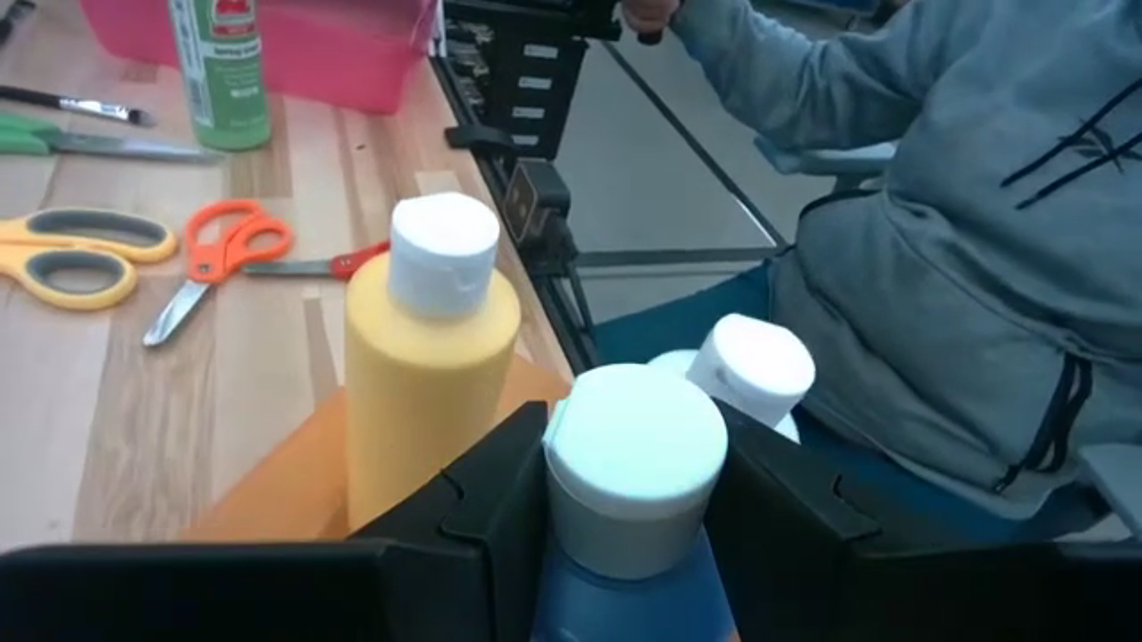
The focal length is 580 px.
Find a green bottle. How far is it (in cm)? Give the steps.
Location: (216, 25)
Opposite edges: (183, 78), (261, 66)
Apparent size = √((261 - 183)² + (78 - 66)²) = 79 px
Physical size ≈ 4.9 cm
Depth = focal length · physical size / apparent size = 580 · 4.9 / 79 = 36.0 cm
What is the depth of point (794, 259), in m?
0.771
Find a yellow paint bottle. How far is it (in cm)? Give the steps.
Location: (430, 296)
Opposite edges: (347, 361), (509, 361)
Apparent size = 509 - 347 = 162 px
Physical size ≈ 4.5 cm
Depth = focal length · physical size / apparent size = 580 · 4.5 / 162 = 16.1 cm
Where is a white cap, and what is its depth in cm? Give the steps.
Location: (446, 225)
Opposite edges: (439, 317), (447, 192)
Apparent size = √((447 - 439)² + (317 - 192)²) = 125 px
Physical size ≈ 3.3 cm
Depth = focal length · physical size / apparent size = 580 · 3.3 / 125 = 15.3 cm
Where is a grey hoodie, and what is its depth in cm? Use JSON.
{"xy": [957, 277], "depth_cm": 59.4}
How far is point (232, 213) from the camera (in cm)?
37.0
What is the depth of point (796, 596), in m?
0.068
